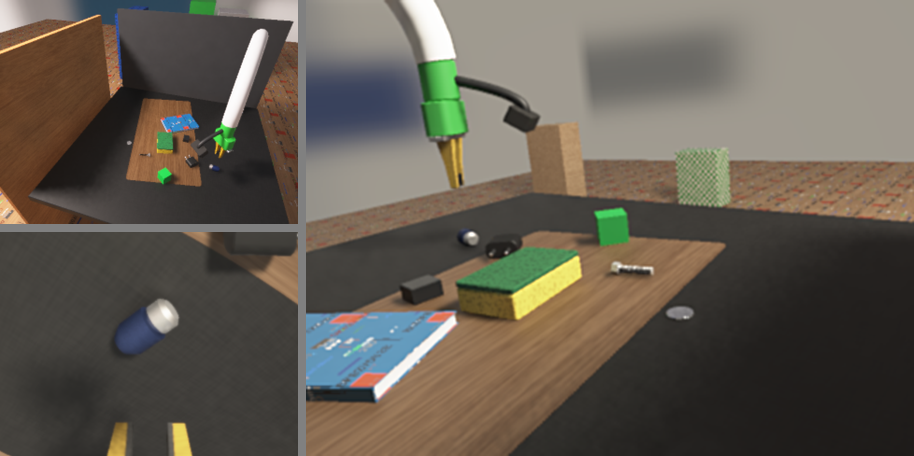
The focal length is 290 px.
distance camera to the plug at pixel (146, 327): 16.2 cm
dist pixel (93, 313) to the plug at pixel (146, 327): 4.0 cm
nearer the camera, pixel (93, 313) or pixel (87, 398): Pixel (93, 313)
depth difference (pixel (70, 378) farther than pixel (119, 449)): 11.5 cm
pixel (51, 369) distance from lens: 21.0 cm
